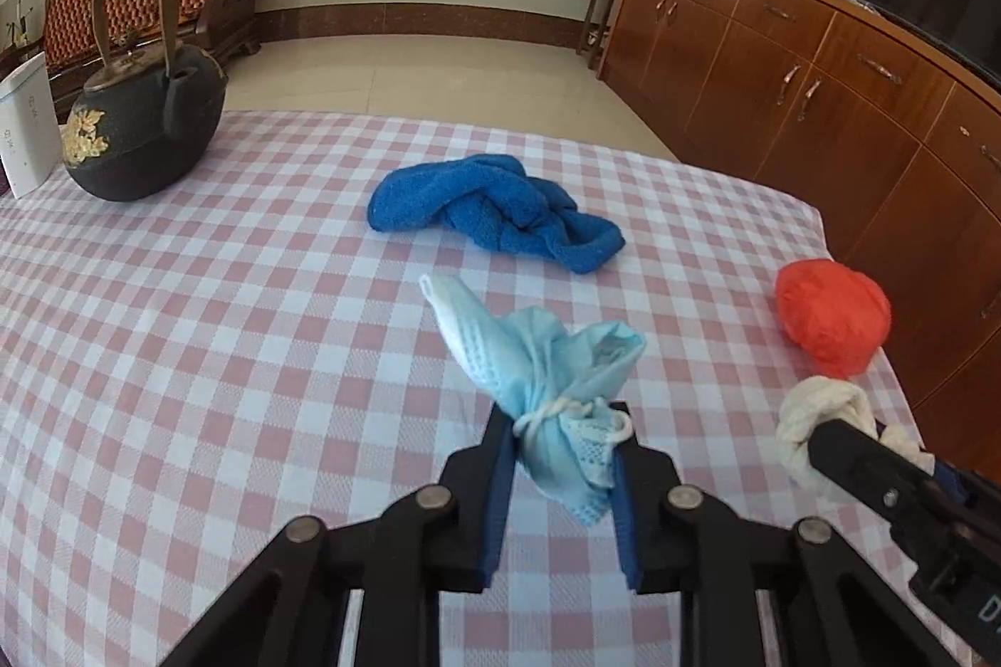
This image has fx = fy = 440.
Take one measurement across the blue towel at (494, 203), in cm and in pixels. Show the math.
Real size ≈ 13.6 cm
Edges: (383, 180), (619, 230)
Size in the image = √((619 - 383)² + (230 - 180)²) = 241 px
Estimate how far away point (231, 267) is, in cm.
18.5
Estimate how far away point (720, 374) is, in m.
0.209
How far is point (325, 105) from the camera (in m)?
1.263
